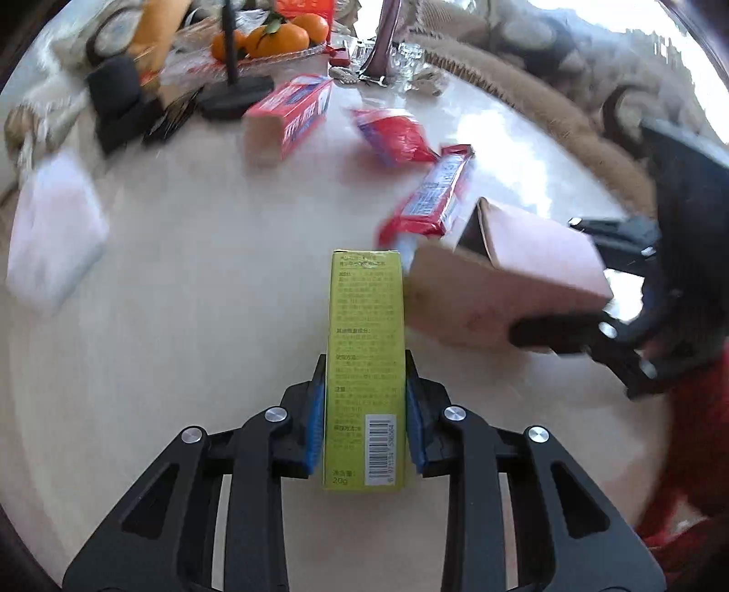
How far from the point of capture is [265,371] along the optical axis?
12.5cm

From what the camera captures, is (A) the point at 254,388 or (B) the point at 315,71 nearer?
(A) the point at 254,388

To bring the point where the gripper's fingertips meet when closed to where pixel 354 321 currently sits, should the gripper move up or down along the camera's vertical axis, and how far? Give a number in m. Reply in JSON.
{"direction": "up", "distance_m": 0.025}

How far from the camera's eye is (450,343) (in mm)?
141

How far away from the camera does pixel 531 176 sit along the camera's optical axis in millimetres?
248

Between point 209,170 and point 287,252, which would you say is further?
point 209,170

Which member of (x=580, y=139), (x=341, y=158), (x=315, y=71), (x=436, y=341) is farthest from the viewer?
(x=580, y=139)

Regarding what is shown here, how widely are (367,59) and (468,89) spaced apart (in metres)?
0.199

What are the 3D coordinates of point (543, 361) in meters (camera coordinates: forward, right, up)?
(0.145, 0.112, -0.041)

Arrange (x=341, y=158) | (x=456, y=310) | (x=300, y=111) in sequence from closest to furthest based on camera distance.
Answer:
(x=456, y=310) < (x=300, y=111) < (x=341, y=158)

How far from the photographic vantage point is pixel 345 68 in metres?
0.320

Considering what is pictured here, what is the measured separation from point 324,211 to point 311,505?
0.168m

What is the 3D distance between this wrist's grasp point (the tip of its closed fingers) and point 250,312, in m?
0.065

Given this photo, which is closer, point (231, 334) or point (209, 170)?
point (231, 334)

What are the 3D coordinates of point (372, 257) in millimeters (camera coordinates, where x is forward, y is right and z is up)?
(110, 3, 15)

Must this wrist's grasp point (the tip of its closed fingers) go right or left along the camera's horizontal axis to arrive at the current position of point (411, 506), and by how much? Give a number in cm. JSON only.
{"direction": "right", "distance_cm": 2.2}

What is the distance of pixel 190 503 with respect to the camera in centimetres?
3.7

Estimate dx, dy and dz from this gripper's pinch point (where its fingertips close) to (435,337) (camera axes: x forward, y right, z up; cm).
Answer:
(0.9, 3.7, 1.3)

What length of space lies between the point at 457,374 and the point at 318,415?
85 millimetres

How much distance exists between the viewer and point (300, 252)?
0.160 m

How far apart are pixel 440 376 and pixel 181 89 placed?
462 millimetres

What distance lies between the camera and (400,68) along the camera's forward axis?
0.318 m

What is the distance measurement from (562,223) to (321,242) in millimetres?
230

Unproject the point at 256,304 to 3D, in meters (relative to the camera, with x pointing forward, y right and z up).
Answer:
(0.141, -0.057, -0.005)

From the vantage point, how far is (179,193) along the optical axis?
0.174m

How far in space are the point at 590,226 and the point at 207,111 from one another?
0.366 meters

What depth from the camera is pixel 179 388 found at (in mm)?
113
